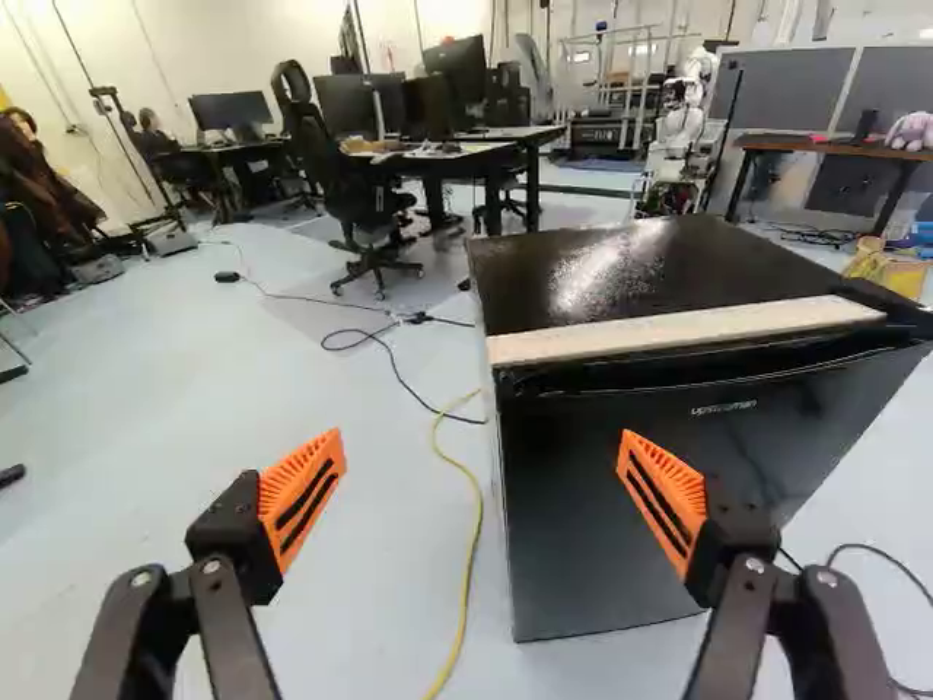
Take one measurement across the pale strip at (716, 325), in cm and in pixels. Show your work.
True size ≈ 42.1 cm
Edge pixels: (487, 353), (866, 307)
Apparent size = sqrt((866 - 487)^2 + (353 - 307)^2) = 382 px
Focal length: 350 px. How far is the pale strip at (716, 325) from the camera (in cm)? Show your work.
Depth = focal length * true size / apparent size = 350 * 42.1 / 382 = 38.6 cm
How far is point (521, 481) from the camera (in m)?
0.417
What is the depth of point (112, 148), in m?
4.198
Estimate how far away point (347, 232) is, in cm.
289.9
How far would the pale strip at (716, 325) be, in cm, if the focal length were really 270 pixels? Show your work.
Depth = focal length * true size / apparent size = 270 * 42.1 / 382 = 29.8 cm
